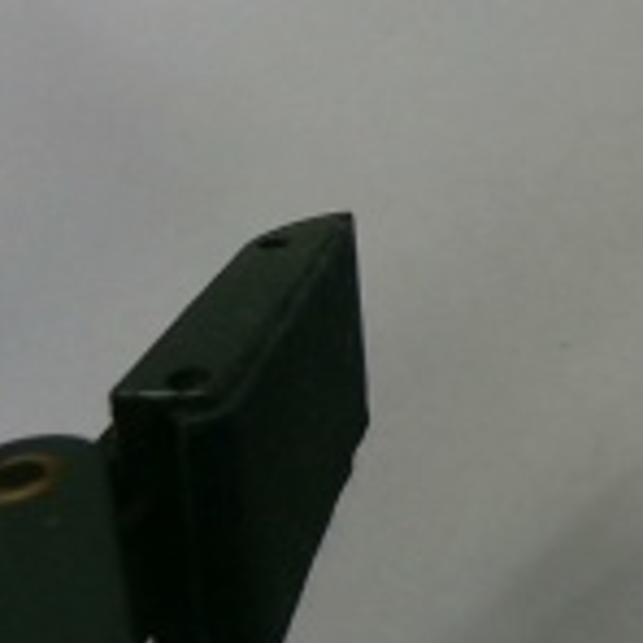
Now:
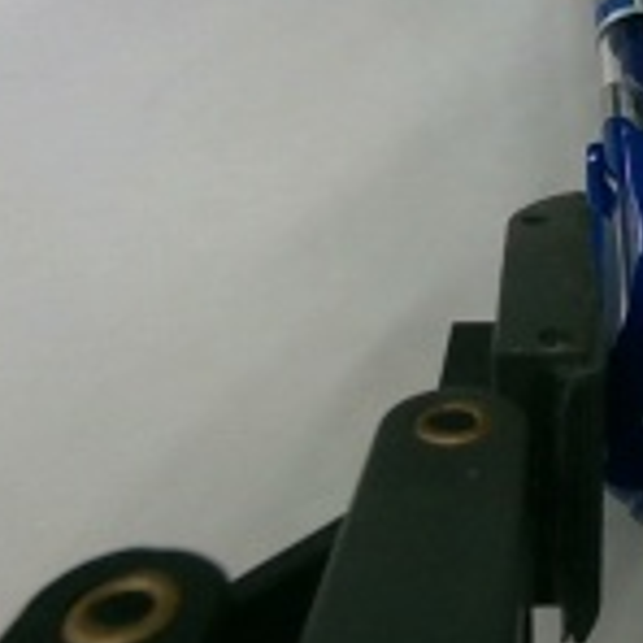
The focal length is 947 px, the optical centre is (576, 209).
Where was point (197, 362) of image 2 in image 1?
out of view
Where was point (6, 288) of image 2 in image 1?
out of view
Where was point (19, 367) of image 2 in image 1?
out of view
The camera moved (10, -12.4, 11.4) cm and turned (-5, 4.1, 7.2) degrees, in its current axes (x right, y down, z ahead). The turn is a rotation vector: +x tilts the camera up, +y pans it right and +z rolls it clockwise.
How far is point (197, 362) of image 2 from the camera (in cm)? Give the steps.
In image 1: out of view, so can't triangulate
Depth: about 13.2 cm
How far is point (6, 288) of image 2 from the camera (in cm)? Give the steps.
In image 1: out of view, so can't triangulate
Depth: about 14.0 cm
